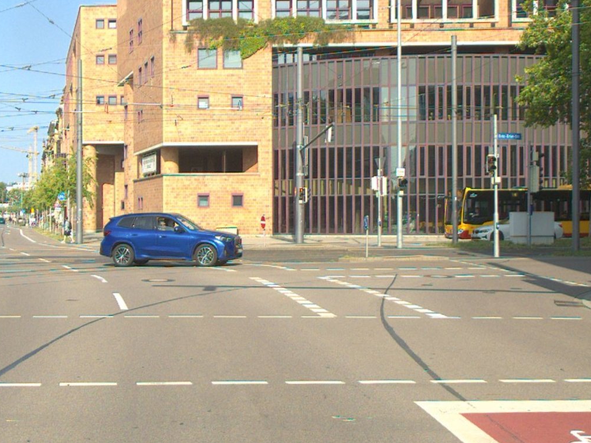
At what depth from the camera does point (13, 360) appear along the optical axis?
31.7 feet

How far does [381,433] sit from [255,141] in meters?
60.6

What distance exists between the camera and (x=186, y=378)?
8.97m

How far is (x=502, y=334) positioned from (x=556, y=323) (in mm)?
1977

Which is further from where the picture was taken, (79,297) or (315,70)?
(315,70)

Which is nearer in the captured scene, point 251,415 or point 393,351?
point 251,415

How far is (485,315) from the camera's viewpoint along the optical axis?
15.8 metres

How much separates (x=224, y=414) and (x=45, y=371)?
7.98 feet

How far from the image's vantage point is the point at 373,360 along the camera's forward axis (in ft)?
33.9

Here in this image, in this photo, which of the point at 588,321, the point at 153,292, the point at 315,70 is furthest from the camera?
the point at 315,70

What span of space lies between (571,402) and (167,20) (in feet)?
201

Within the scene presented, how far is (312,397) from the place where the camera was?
8.14 metres

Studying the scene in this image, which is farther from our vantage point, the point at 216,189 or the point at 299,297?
the point at 216,189

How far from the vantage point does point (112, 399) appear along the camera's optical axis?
25.7 feet

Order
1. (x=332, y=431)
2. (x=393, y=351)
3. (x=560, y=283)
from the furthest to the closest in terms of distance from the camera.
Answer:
1. (x=560, y=283)
2. (x=393, y=351)
3. (x=332, y=431)

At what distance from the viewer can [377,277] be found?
24143mm

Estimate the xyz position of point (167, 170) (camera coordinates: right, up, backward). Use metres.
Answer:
(-9.22, 3.51, -68.11)

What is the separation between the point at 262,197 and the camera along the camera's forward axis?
66993 millimetres

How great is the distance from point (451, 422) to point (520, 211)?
38.9 metres

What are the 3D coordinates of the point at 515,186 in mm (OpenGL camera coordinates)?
(12154, 1842, -53848)

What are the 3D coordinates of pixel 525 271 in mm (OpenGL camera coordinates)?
(6268, -1300, -26643)

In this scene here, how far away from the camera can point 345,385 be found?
8.82 meters

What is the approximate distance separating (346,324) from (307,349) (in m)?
2.65
